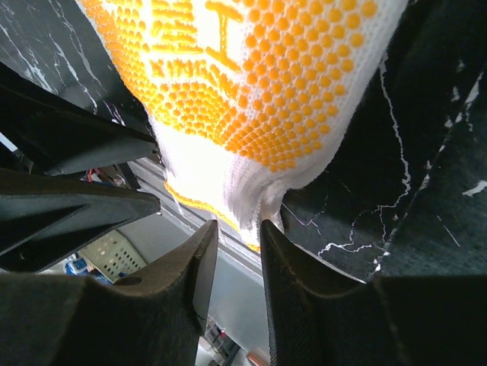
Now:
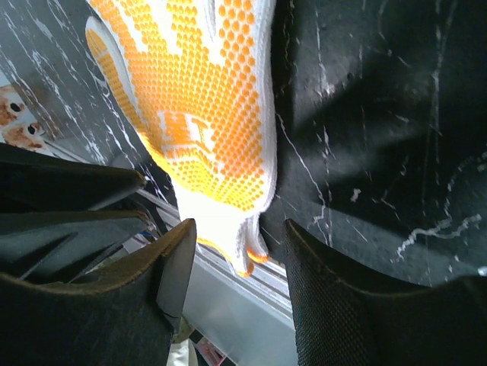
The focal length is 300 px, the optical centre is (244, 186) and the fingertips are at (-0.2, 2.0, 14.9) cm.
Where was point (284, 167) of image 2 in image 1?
[359, 129]
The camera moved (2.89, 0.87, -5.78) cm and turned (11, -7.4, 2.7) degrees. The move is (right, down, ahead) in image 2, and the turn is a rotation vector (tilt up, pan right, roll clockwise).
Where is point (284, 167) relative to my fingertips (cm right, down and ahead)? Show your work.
Match in image 1: (359, 129)
Lens distortion: small
Corrected for the turn = (359, 129) rotated by (-11, 7.4, -2.7) degrees = (402, 179)
Shift in x = 402 - 284 = 118 px
Pixels from centre = 402 - 244 = 158 px
Depth = (focal length * move right - pixels from centre * move ahead) / shift = (300 * 2.89 - 158 * (-5.78)) / 118 = (867 - (-913.24)) / 118 = 1780.24 / 118 = 15.1 cm
Right of the camera = (x - centre x) * depth / focal length = (284 - 244) * 15.1 / 300 = 2.0 cm
Down from the camera = (y - centre y) * depth / focal length = (167 - 186) * 15.1 / 300 = -1.0 cm
From the fingertips = (right, down, depth) - fingertips = (2.0, -1.0, 15.1) - (-0.2, 2.0, 14.9) = (2.2, -3.0, 0.2) cm
Between the fingers? no
